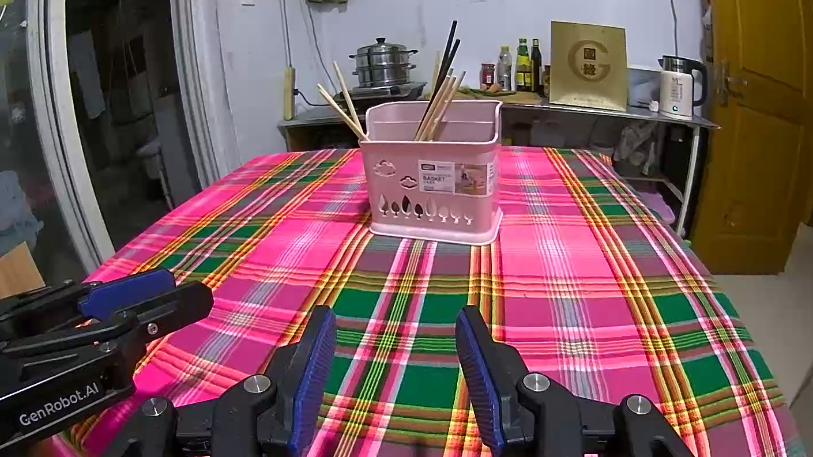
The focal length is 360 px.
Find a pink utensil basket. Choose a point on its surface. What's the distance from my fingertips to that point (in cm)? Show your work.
Where the fingertips would meet: pixel (396, 324), depth ≈ 12.9 cm
Pink utensil basket: pixel (429, 189), depth ≈ 36.7 cm
Forward = object depth - fingertip depth = 36.7 - 12.9 = 23.8 cm
Right of the fingertips ≈ 3.6 cm
Down from the fingertips ≈ -7.5 cm
Total distance = √(forward² + right² + down²) = √(23.8² + 3.6² + (-7.5)²) = 25.2 cm
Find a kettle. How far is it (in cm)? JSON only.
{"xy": [676, 101], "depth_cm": 93.2}
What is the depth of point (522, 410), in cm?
6.9
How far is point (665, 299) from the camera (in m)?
0.244
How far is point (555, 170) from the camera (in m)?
0.561
